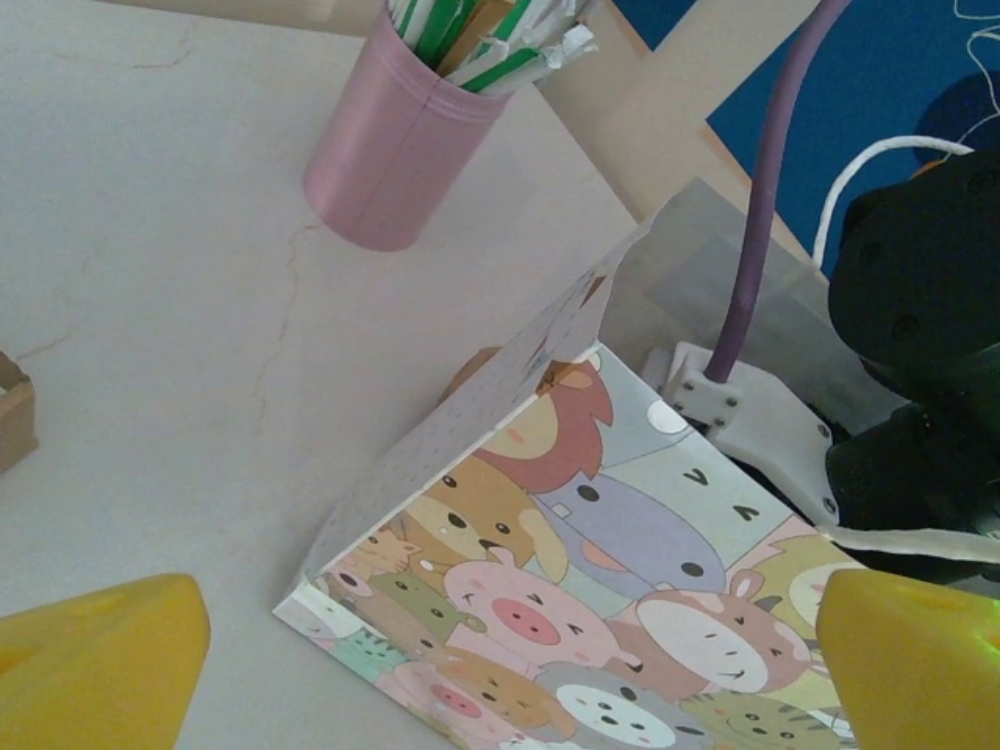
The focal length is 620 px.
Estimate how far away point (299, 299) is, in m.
0.429
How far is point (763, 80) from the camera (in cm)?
68.6
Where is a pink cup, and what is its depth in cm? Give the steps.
Location: (403, 132)
Opposite edges: (337, 106), (451, 183)
Span in pixels = sqrt((451 - 337)**2 + (183 - 106)**2) = 138 px
Real span ~ 9.6 cm
Distance from the camera = focal length * real span / span in pixels = 620 * 9.6 / 138 = 43.1 cm
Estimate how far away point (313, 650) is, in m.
0.318
